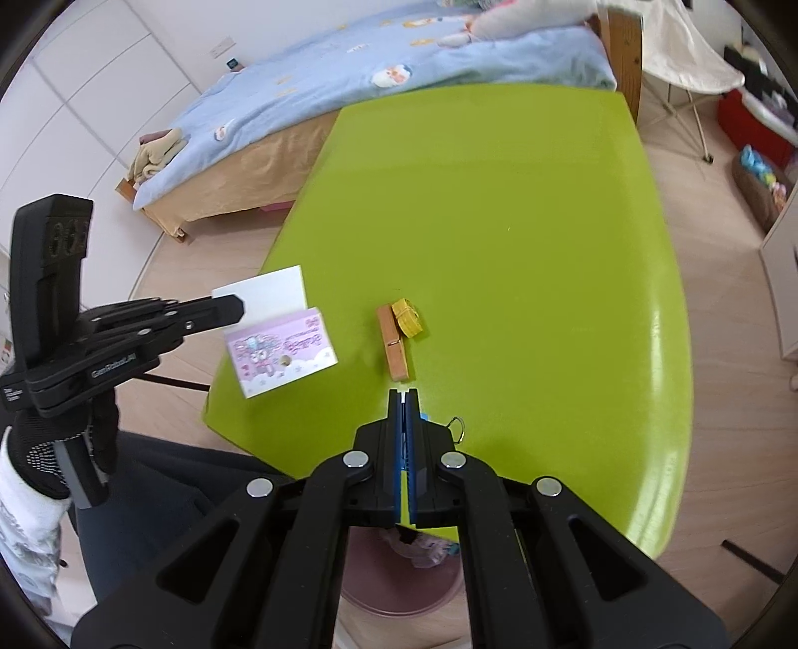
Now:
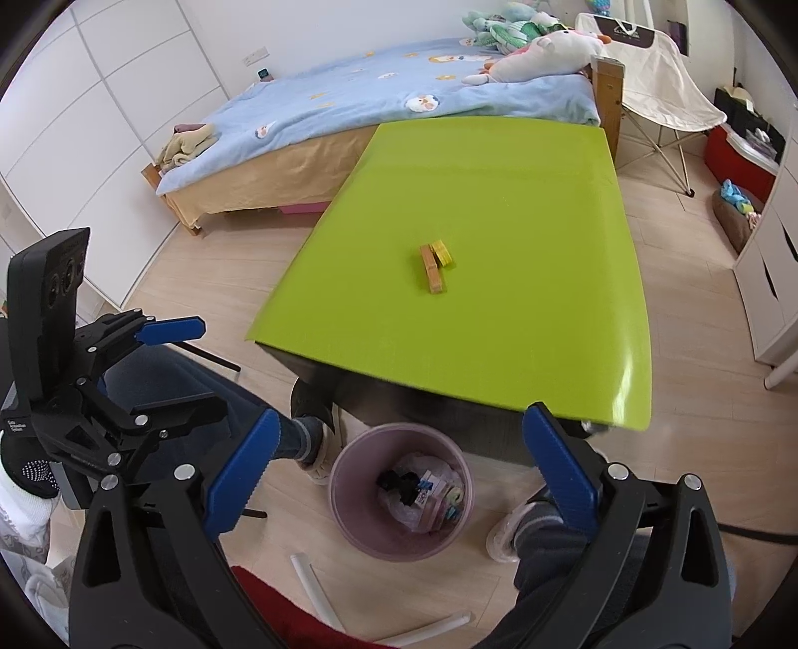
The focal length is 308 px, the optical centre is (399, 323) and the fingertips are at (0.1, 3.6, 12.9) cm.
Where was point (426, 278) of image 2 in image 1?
[386, 362]
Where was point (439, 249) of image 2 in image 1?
[401, 315]
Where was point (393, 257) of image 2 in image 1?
[344, 323]
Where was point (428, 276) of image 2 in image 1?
[387, 360]
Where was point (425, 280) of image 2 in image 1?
[385, 364]
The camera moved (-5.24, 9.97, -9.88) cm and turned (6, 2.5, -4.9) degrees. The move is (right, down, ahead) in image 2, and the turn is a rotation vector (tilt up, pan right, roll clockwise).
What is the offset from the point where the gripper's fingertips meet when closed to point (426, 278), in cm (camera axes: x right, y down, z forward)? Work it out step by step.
In image 1: (386, 362)
Lens distortion: small
Without the rotation = (386, 362) rotated by (-6, -2.5, 4.9) degrees = (367, 394)
Shift in y = 394 - 278 = 116 px
Pixels from centre = 394 - 323 = 71 px
Depth = (focal length * move down - pixels from centre * move ahead) / shift = (308 * 9.97 - 71 * (-9.88)) / 116 = (3070.76 - (-701.48)) / 116 = 3772.24 / 116 = 32.5 cm
Right of the camera ~ 3.0 cm
Down from the camera ~ -4.9 cm
Offset = (right, down, depth) - fingertips = (3.0, -4.9, 32.5) - (0.1, 3.6, 12.9) = (2.9, -8.5, 19.6) cm
Between the fingers? no
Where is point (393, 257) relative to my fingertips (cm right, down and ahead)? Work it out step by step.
In image 1: (344, 323)
Lens distortion: small
Without the rotation = (344, 323) rotated by (-6, -2.5, 4.9) degrees = (329, 350)
Shift in y = 350 - 257 = 93 px
Pixels from centre = 350 - 323 = 27 px
Depth = (focal length * move down - pixels from centre * move ahead) / shift = (308 * 9.97 - 27 * (-9.88)) / 93 = (3070.76 - (-266.76)) / 93 = 3337.52 / 93 = 35.9 cm
Right of the camera ~ -0.7 cm
Down from the camera ~ -7.9 cm
Offset = (right, down, depth) - fingertips = (-0.7, -7.9, 35.9) - (0.1, 3.6, 12.9) = (-0.8, -11.5, 23.0) cm
Between the fingers? no
